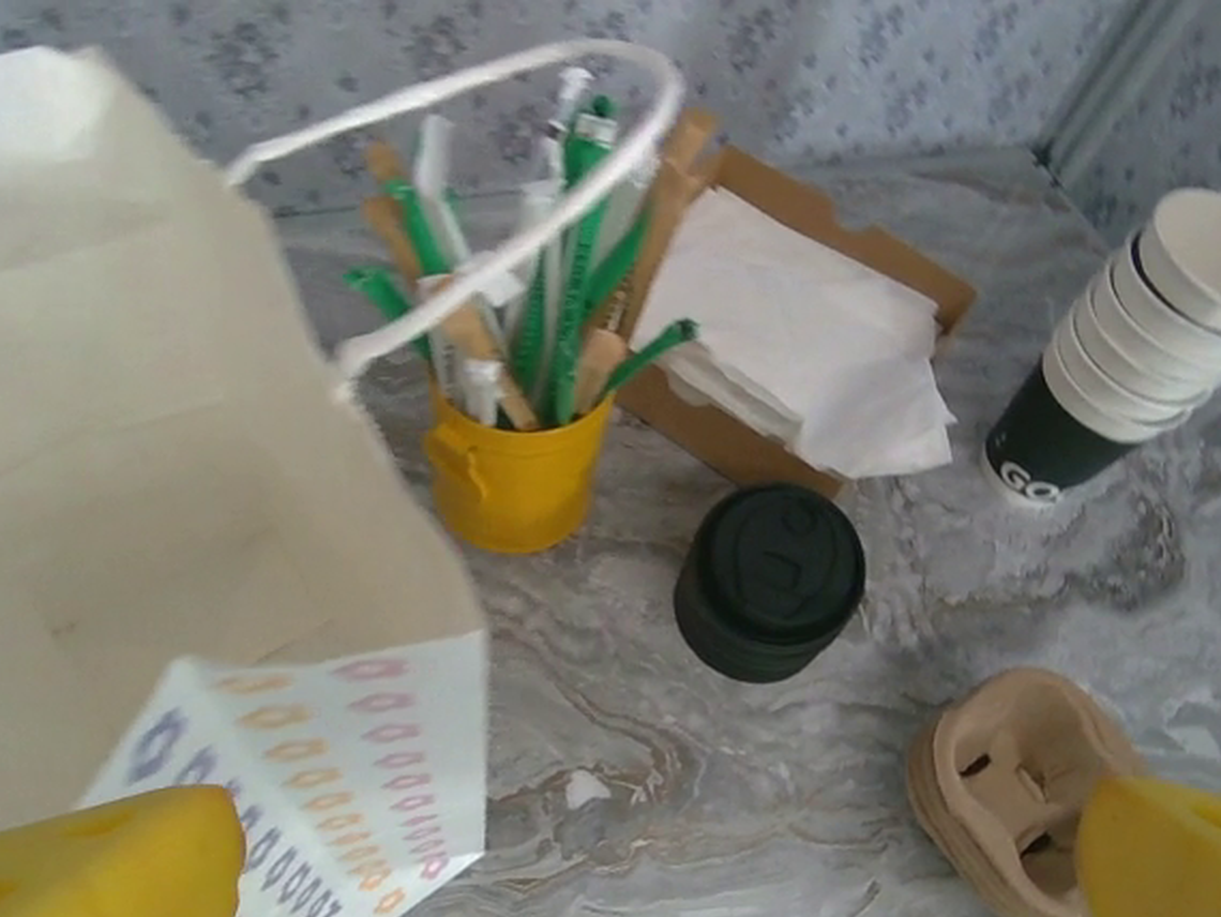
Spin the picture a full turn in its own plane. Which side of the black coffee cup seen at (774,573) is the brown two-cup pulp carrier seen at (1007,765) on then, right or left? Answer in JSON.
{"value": "right"}
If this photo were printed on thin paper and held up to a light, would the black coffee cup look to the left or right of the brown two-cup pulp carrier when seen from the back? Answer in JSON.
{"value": "right"}
